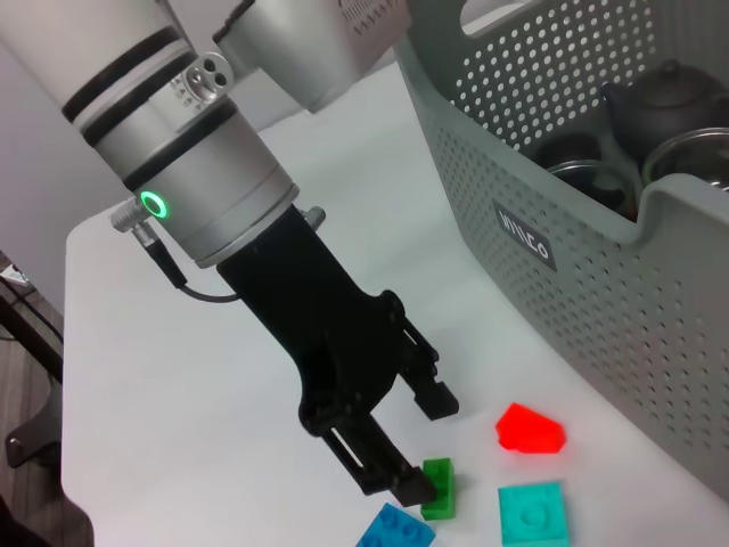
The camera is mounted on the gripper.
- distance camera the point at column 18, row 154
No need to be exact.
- 80 centimeters
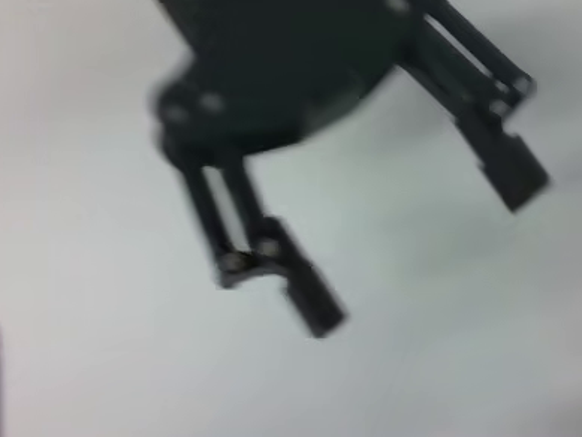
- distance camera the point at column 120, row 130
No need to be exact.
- 44 centimeters
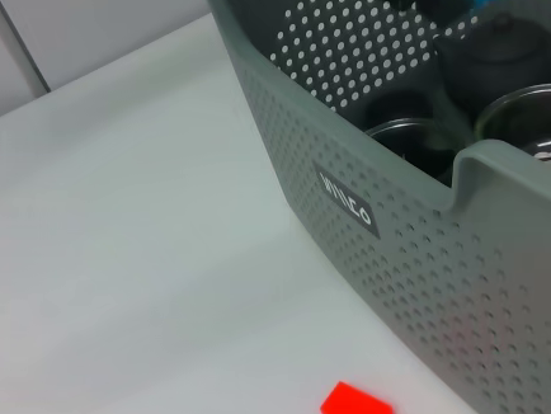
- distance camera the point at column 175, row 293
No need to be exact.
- 50 centimeters
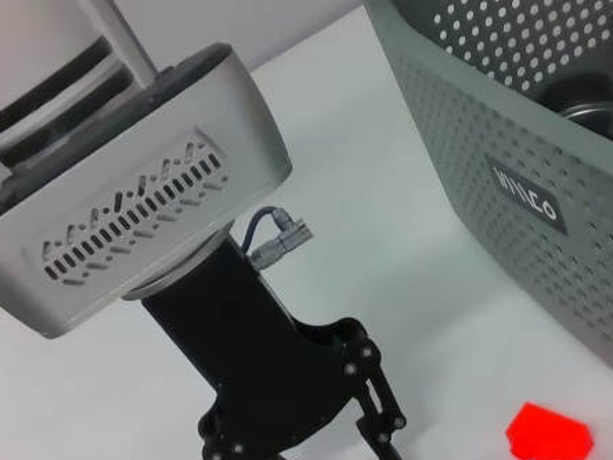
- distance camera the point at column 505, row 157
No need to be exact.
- 34 centimeters
